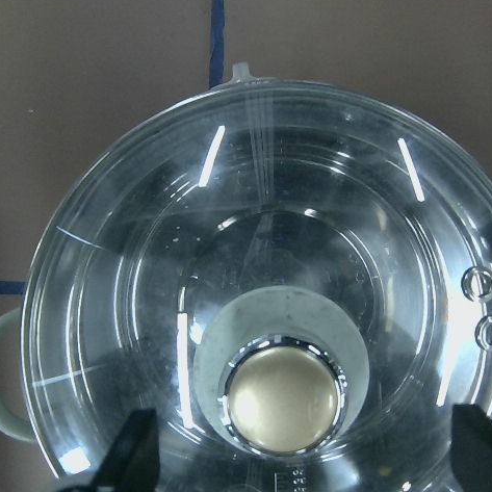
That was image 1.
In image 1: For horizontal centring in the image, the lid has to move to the left.
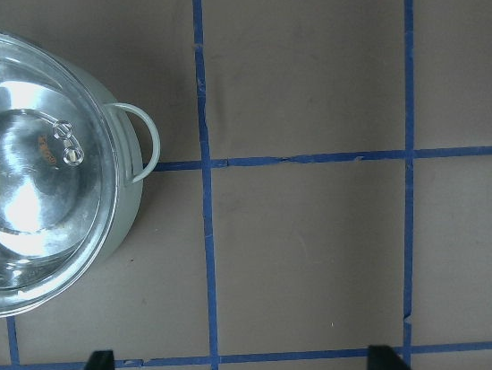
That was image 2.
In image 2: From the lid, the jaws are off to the right as seen in the photo.
